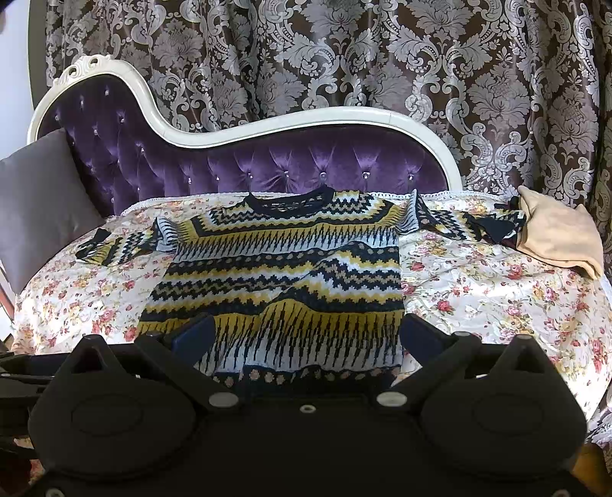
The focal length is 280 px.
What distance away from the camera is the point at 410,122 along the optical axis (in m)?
0.551

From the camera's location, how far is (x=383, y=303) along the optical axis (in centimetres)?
33.3

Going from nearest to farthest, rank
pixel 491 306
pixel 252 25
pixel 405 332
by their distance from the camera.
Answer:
1. pixel 405 332
2. pixel 491 306
3. pixel 252 25

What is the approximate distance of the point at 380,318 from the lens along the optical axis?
0.313 m

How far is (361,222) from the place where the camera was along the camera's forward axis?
517mm

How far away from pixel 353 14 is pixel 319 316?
0.593 meters

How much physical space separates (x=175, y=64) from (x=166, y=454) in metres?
0.823

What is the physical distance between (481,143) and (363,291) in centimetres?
45.8

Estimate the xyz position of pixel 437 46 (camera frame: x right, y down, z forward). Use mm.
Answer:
(267, -433, 438)

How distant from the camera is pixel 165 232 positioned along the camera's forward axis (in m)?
0.528

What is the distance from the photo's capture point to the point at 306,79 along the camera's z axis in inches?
21.49

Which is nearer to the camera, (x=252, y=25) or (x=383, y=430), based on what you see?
(x=383, y=430)

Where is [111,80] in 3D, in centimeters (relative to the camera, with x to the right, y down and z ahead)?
(-61.2, -53.2, 59.5)

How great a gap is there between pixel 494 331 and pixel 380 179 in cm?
40.9

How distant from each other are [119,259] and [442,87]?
767mm

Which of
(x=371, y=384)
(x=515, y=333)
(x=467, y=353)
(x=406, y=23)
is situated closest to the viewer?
(x=467, y=353)

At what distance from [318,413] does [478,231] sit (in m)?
0.500

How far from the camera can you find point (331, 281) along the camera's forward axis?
36.4cm

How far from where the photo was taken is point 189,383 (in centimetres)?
6.1

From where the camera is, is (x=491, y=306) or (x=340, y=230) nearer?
(x=491, y=306)

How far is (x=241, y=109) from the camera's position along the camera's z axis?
2.087 ft

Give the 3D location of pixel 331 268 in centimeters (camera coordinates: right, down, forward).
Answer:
(2.8, 2.1, 37.1)

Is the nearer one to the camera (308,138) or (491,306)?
(491,306)
